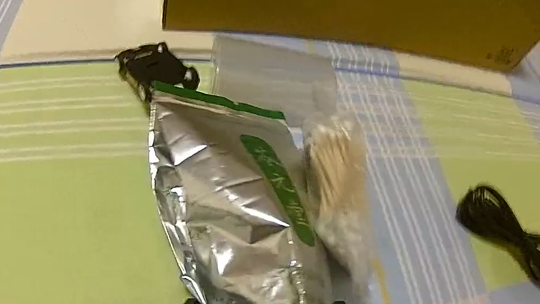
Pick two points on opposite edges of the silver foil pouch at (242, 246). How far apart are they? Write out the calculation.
Physical size ≈ 5.1 cm
Endpoints: (175, 256), (316, 237)
Apparent size = √((316 - 175)² + (256 - 237)²) = 142 px
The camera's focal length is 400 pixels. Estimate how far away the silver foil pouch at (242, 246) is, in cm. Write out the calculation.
Depth = focal length · physical size / apparent size = 400 · 5.1 / 142 = 14.4 cm
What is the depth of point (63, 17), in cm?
23.2
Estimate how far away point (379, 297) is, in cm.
20.1
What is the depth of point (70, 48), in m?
0.222
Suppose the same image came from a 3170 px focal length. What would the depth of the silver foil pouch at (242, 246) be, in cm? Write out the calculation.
Depth = focal length · physical size / apparent size = 3170 · 5.1 / 142 = 113.9 cm
